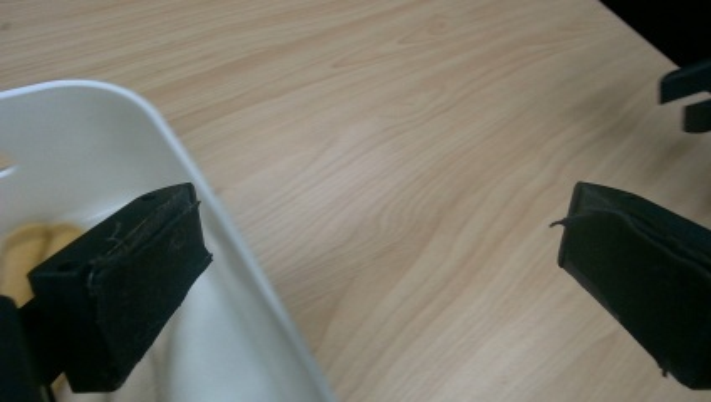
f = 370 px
In the comparison between the spot at pixel 264,129 and the spot at pixel 401,87, the closer to the camera is the spot at pixel 264,129.
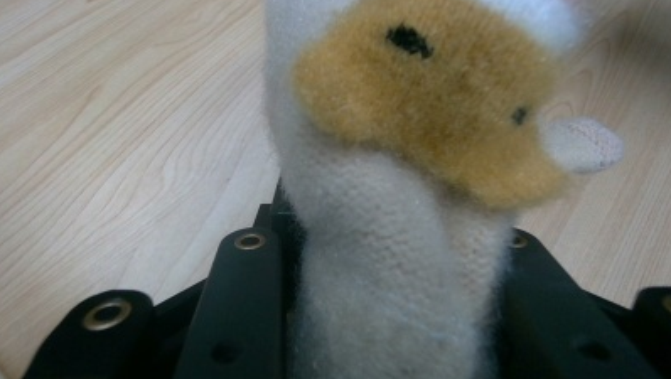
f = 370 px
In the comparison between the spot at pixel 602,364 and the spot at pixel 633,256, the closer to the camera is the spot at pixel 602,364.
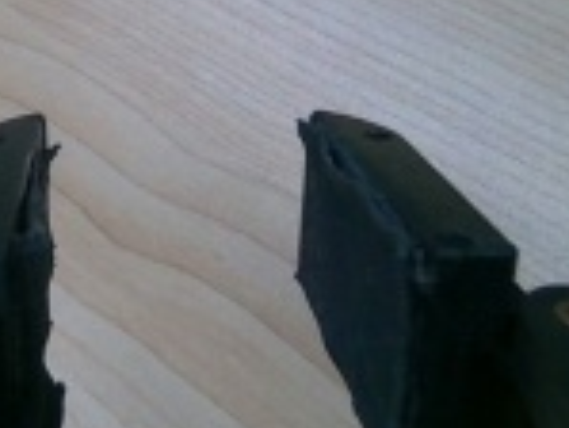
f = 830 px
In the comparison between the spot at pixel 127,9 and the spot at pixel 21,189, the closer to the camera is the spot at pixel 21,189.
